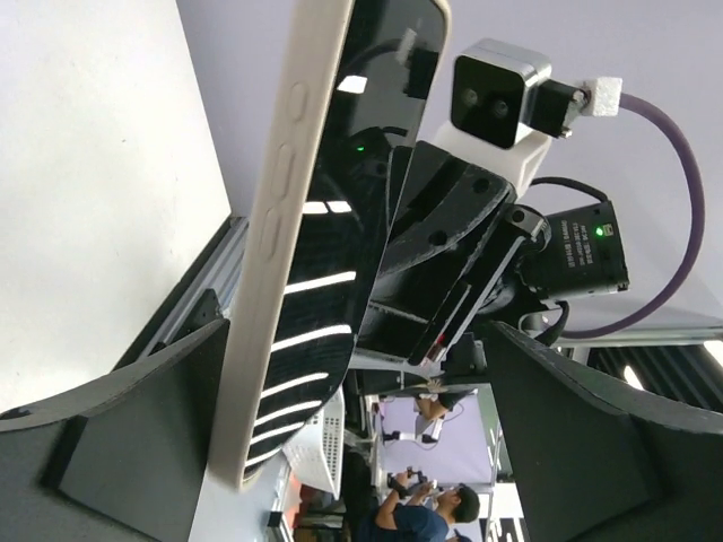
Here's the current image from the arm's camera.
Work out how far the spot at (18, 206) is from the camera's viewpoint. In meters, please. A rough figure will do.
Around 0.33 m.
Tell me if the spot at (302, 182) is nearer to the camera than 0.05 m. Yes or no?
No.
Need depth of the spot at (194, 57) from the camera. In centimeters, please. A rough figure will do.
Around 65 cm.
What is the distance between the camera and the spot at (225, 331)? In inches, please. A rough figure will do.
Around 5 in.
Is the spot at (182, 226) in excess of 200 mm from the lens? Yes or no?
Yes.
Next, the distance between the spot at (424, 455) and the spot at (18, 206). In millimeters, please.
Around 3784 mm.
